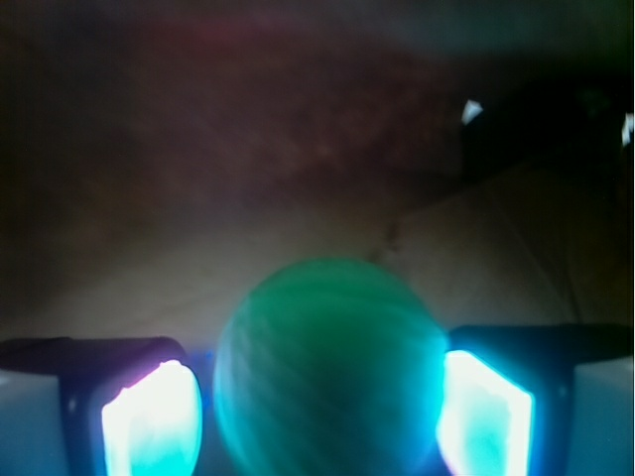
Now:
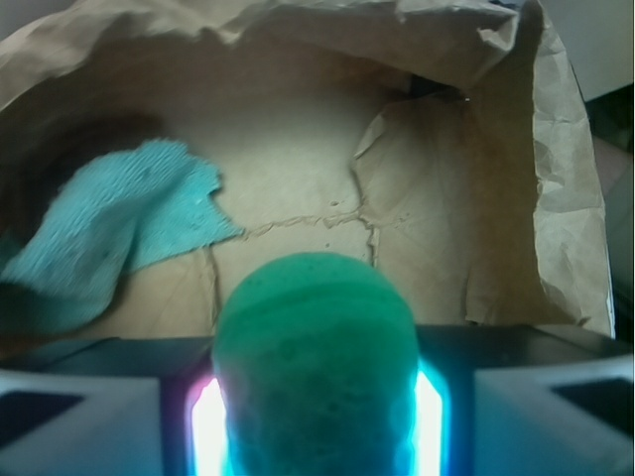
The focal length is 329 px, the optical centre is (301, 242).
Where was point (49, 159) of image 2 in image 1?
out of view
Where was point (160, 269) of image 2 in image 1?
out of view
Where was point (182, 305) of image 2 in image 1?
out of view
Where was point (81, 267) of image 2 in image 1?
out of view
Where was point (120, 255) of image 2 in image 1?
out of view
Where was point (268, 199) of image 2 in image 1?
out of view
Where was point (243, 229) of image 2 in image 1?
out of view
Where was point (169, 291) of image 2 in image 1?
out of view
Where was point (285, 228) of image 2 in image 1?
out of view
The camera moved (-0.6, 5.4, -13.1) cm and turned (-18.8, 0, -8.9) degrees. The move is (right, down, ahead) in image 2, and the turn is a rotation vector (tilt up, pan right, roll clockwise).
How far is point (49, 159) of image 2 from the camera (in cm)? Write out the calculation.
In image 1: out of view, so can't triangulate
Depth by eye ≈ 18.0 cm
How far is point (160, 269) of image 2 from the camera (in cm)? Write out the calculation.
In image 1: out of view, so can't triangulate
Depth by eye ≈ 20.1 cm
